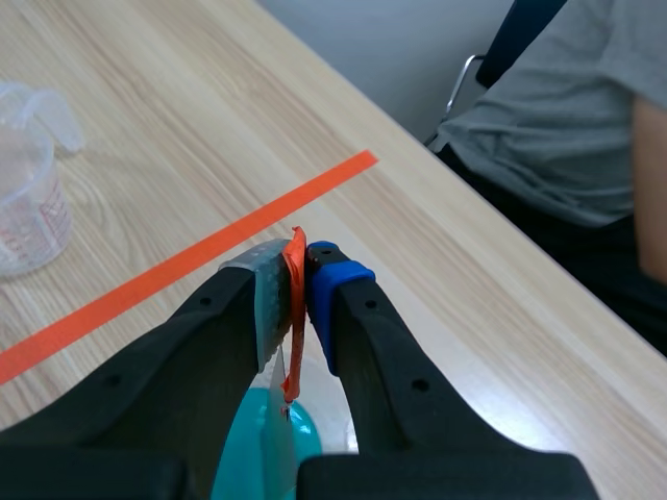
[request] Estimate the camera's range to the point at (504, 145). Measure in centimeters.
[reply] 63.0cm
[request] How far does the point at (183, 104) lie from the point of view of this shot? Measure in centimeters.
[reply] 41.3cm
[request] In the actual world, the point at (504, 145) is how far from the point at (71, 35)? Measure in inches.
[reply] 22.9in
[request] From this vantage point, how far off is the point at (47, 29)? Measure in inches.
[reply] 16.6in
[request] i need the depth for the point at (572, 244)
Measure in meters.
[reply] 0.669m
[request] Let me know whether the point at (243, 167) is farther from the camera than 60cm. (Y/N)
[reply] N
